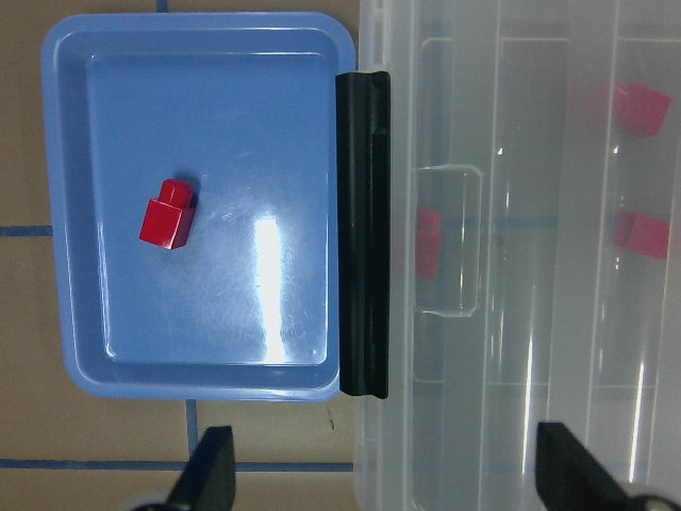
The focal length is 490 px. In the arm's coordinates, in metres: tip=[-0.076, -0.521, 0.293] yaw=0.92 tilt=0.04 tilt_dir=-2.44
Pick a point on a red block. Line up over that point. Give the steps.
Red block: pixel (168, 217)
Where the gripper would land: (374, 339)
Gap right in the picture: about -0.170 m
Gap up in the picture: about 0.068 m
Picture right, in the arm's axes = (cos(yaw), sin(yaw)) = (cos(0.92), sin(0.92)) = (0.606, 0.796)
Picture up, in the arm's axes = (-sin(yaw), cos(yaw)) = (-0.796, 0.606)
Move = gap right * picture right + gap up * picture up = -0.170 * (0.606, 0.796) + 0.068 * (-0.796, 0.606) = (-0.157, -0.094) m
Goal = tip + move = (-0.076, -0.521) + (-0.157, -0.094) = (-0.233, -0.615) m
Distance to move = sqrt((-0.157)^2 + (-0.094)^2) = 0.183 m
Lined up to begin with (within 0.02 m)? 0.183 >= 0.02, so no
